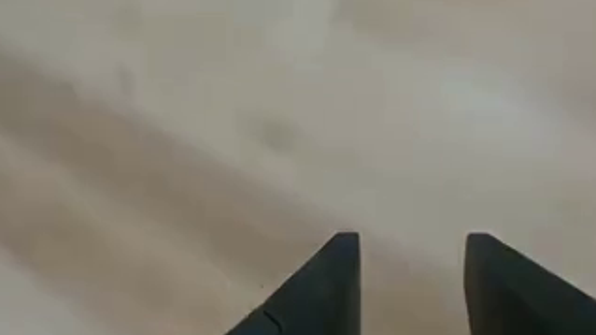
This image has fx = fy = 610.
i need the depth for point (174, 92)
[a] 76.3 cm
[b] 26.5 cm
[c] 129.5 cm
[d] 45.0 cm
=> b
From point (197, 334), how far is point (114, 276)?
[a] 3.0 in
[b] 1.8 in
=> b
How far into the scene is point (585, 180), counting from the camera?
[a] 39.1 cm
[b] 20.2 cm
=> b
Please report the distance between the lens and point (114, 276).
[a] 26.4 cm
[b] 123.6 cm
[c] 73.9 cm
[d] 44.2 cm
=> a
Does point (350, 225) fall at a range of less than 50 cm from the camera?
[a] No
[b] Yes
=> b
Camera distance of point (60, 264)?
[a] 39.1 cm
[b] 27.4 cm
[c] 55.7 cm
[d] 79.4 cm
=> b
